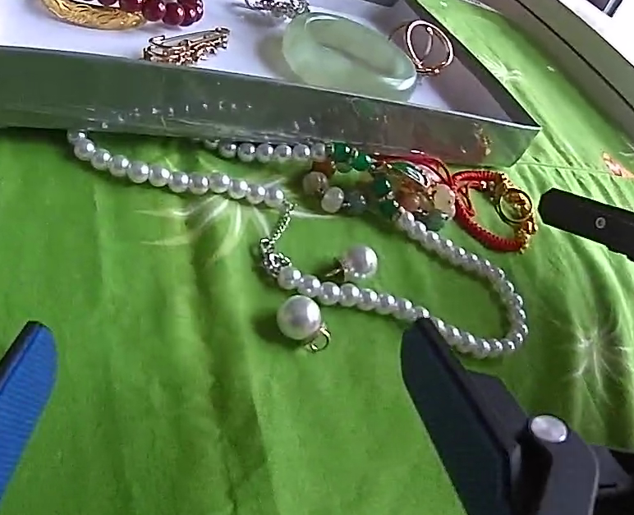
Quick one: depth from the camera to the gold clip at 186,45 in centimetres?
21.9
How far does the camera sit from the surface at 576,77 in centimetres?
54.3
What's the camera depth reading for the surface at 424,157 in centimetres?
24.5
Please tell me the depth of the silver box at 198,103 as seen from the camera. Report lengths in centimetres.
17.1
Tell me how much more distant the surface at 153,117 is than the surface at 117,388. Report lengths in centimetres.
4.3
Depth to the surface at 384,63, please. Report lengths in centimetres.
28.2
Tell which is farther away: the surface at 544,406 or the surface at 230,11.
surface at 230,11
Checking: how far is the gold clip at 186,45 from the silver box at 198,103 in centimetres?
6.9
